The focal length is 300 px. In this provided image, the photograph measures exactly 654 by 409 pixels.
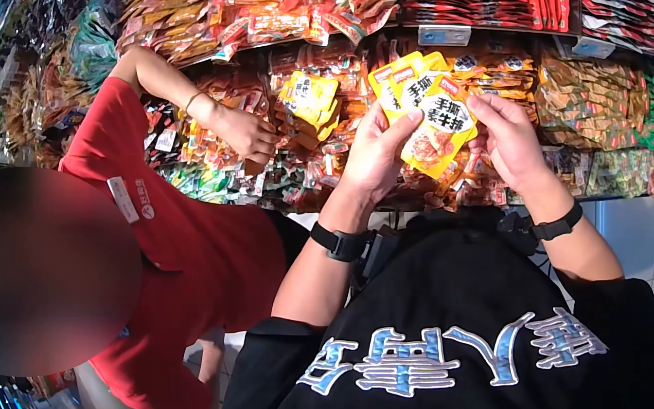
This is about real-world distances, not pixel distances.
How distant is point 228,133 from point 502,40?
579 mm

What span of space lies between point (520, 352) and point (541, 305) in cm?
7.0

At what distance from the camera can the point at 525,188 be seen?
0.971 ft

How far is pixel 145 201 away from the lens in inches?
16.88

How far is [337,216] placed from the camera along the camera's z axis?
0.356 metres

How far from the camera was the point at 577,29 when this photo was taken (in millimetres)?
290

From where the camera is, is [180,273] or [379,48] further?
[379,48]

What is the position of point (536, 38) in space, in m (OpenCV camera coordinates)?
(0.423, -0.350, 0.440)

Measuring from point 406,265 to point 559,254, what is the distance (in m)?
0.205

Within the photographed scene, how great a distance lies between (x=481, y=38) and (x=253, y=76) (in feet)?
1.682

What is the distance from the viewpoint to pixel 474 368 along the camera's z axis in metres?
0.189

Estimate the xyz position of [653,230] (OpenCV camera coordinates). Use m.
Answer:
(2.314, 0.266, 1.170)

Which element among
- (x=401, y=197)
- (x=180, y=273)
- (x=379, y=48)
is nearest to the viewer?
(x=180, y=273)

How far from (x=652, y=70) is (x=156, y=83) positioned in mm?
1111

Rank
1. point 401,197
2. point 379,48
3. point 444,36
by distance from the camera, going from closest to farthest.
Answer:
point 444,36 < point 379,48 < point 401,197

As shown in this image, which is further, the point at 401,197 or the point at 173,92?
the point at 401,197

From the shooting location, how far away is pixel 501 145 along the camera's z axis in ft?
0.945

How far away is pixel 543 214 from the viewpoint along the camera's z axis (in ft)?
0.964

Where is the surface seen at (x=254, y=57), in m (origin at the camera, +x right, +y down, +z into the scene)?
(-0.172, -0.314, 0.594)

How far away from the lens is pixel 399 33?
0.519 meters

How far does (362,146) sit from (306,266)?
0.161 metres

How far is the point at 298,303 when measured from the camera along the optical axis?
14.51 inches
